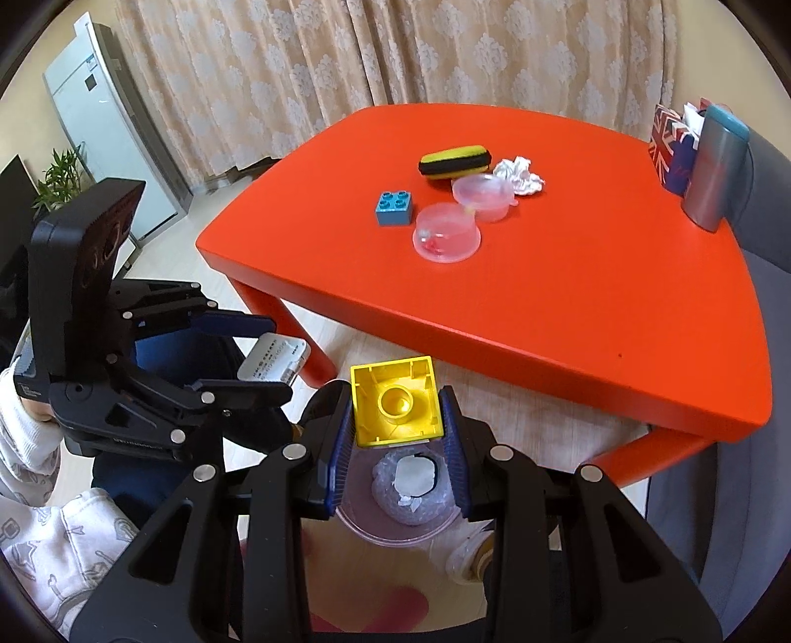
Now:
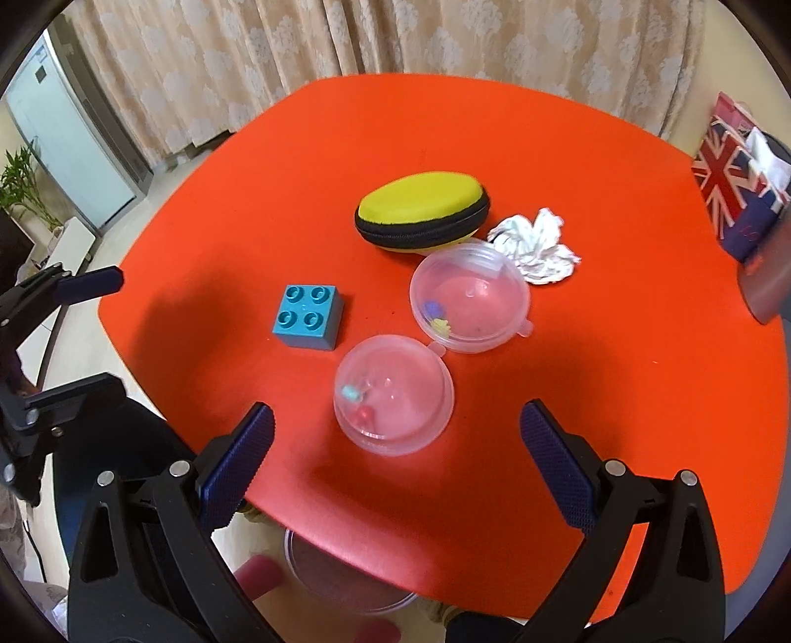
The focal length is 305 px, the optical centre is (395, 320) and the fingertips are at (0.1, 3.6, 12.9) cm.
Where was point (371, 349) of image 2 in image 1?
[433, 214]
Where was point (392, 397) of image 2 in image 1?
[447, 235]
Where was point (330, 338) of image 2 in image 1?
[408, 216]
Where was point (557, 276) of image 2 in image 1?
[532, 190]
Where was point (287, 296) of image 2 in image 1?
[383, 197]
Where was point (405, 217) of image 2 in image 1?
[445, 157]
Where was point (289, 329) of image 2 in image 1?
[386, 209]
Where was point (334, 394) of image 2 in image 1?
[413, 238]
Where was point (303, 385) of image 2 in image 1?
[392, 243]
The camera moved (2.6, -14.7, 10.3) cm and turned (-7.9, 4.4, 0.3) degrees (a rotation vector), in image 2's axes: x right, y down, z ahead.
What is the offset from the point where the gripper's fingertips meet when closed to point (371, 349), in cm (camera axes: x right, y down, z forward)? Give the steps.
Same point in image 1: (433, 214)
Lens distortion: small
With the camera's turn undone = (433, 214) rotated by (7.9, -4.4, -0.3) degrees = (410, 165)
Parallax in y = 165 − 349 = -184 px
Pixels from centre = 165 − 320 = -155 px
Depth = (focal length × move down − pixels from centre × move ahead) / parallax = (305 × (-14.7) − (-155) × 10.3) / (-184) = (-4483.5 − (-1596.5)) / (-184) = -2887 / (-184) = 15.7 cm
Right of the camera = (x − centre x) × depth / focal length = (371 − 395) × 15.7 / 305 = -1.2 cm
Down from the camera = (y − centre y) × depth / focal length = (349 − 320) × 15.7 / 305 = 1.5 cm
Offset = (right, down, depth) − fingertips = (-1.2, 1.5, 15.7) − (0.1, 3.6, 12.9) = (-1.3, -2.1, 2.8) cm
Would closing now pinch that exact spot? no
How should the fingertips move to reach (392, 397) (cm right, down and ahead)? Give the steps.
Same point in image 1: (447, 235)
Lens distortion: small
With the camera's turn undone = (447, 235) rotated by (7.9, -4.4, -0.3) degrees = (425, 188)
Parallax in y = 188 − 397 = -209 px
Pixels from centre = 188 − 320 = -132 px
Depth = (focal length × move down − pixels from centre × move ahead) / parallax = (305 × (-14.7) − (-132) × 10.3) / (-209) = (-4483.5 − (-1359.6)) / (-209) = -3123.9 / (-209) = 14.9 cm
Right of the camera = (x − centre x) × depth / focal length = (392 − 395) × 14.9 / 305 = -0.1 cm
Down from the camera = (y − centre y) × depth / focal length = (397 − 320) × 14.9 / 305 = 3.8 cm
Offset = (right, down, depth) − fingertips = (-0.1, 3.8, 14.9) − (0.1, 3.6, 12.9) = (-0.2, 0.2, 2.0) cm
Would closing now pinch that exact spot? no
